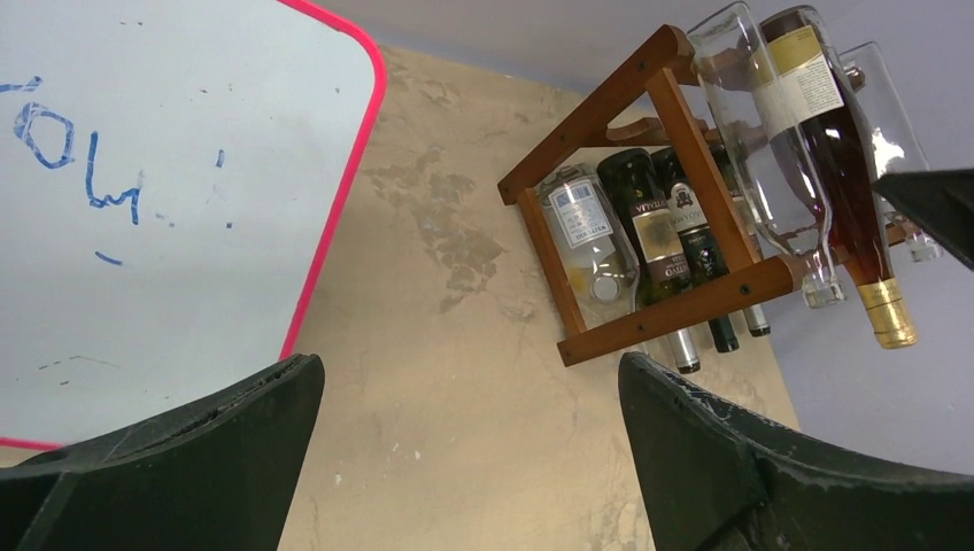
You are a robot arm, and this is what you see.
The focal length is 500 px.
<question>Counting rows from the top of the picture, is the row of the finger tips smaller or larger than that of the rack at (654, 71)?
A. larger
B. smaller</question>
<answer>A</answer>
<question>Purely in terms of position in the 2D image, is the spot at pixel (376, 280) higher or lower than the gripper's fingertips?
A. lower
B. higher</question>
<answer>B</answer>
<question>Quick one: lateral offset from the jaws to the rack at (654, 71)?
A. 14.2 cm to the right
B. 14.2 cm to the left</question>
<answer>A</answer>
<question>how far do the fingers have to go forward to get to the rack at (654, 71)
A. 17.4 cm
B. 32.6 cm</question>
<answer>B</answer>
